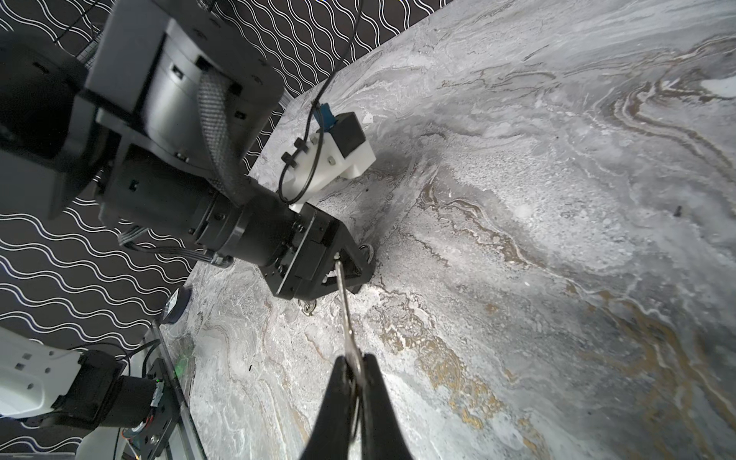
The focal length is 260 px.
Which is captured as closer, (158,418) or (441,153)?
(441,153)

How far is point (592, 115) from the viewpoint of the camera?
0.198m

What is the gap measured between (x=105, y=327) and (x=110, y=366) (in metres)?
0.333

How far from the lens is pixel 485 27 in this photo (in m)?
0.340

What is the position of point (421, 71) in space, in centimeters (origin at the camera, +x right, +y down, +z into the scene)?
(10.3, -21.9, 39.5)

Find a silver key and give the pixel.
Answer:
(345, 314)

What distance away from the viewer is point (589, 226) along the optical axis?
166mm

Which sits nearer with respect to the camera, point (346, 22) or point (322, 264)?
point (322, 264)

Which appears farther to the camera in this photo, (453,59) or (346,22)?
(346,22)

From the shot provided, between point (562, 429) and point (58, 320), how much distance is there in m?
0.864

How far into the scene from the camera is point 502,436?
14.6 centimetres

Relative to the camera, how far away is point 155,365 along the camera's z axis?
490mm

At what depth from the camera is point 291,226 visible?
0.659 feet

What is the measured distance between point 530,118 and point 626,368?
0.621 feet

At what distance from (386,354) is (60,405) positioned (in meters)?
0.410

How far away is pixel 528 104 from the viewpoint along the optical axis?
0.790 feet

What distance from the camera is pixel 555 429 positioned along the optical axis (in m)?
0.134

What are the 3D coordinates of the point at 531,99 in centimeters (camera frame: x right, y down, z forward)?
(16.6, -10.9, 24.1)
